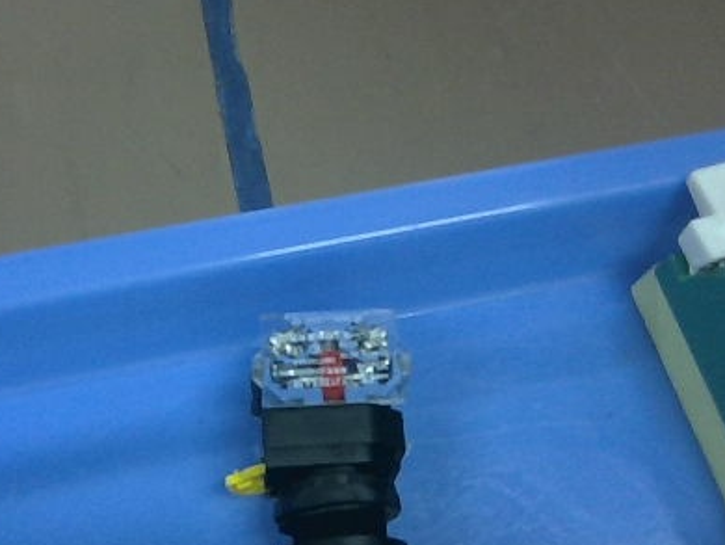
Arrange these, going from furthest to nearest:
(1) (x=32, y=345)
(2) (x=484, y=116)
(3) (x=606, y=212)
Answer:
(2) (x=484, y=116) → (3) (x=606, y=212) → (1) (x=32, y=345)

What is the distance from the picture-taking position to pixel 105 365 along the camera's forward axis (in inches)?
8.24

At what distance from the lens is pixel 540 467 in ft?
0.702

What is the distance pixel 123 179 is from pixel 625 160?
5.28 inches

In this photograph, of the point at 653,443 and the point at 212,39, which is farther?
the point at 212,39

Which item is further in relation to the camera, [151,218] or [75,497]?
[151,218]

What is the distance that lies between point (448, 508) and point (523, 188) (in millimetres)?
79

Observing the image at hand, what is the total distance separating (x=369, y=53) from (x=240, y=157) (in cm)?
5.6

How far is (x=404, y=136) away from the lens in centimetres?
25.7

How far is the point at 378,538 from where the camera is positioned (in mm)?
177

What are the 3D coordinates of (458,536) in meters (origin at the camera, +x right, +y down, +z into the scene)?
(0.023, 0.063, 0.204)

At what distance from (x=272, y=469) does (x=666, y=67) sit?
0.186m

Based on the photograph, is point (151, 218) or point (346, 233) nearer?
point (346, 233)

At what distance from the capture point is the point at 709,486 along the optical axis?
21.6 centimetres

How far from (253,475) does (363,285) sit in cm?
5.3

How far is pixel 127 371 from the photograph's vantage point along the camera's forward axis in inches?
8.37

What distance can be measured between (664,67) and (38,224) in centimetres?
19.7

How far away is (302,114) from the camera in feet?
0.843

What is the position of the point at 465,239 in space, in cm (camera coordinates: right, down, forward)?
(2.5, -0.8, 21.2)

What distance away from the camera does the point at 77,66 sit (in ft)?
0.842

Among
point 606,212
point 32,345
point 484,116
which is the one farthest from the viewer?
point 484,116

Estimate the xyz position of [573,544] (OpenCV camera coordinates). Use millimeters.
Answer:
(50, 64, 206)

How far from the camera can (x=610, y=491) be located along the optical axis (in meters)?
0.213
